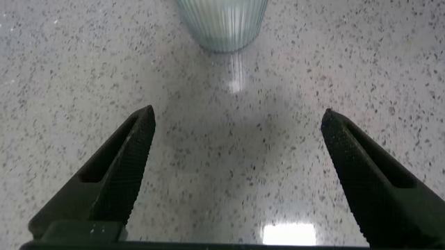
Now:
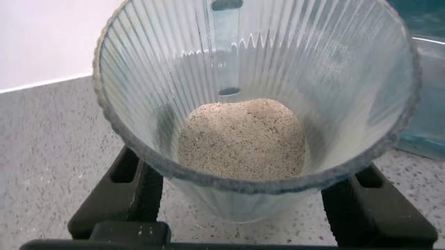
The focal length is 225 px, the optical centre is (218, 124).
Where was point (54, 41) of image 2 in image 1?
out of view
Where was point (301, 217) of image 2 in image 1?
[321, 50]
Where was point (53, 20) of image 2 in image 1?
out of view
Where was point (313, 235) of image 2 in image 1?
[333, 62]
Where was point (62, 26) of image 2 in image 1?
out of view
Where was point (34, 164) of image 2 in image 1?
out of view
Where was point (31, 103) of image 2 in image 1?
out of view
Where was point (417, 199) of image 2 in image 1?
[435, 28]
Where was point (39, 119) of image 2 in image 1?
out of view
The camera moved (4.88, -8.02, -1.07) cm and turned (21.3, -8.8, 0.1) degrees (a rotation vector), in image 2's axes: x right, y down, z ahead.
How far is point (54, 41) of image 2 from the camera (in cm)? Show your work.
Same point in image 1: out of view, so can't triangulate
Depth ~ 34.3 cm
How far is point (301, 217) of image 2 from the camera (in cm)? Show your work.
Same point in image 1: (321, 50)
Lens distortion: small
Without the rotation = (321, 50) rotated by (-21.3, 8.8, -0.1) degrees = (360, 134)
Shift in y = 134 - 217 = -83 px
Pixels from centre = 134 - 124 = 10 px
Depth = (focal length * move down - pixels from centre * move ahead) / shift = (225 * (-8.02) - 10 * (-1.07)) / (-83) = (-1804.5 - (-10.7)) / (-83) = -1793.8 / (-83) = 21.6 cm
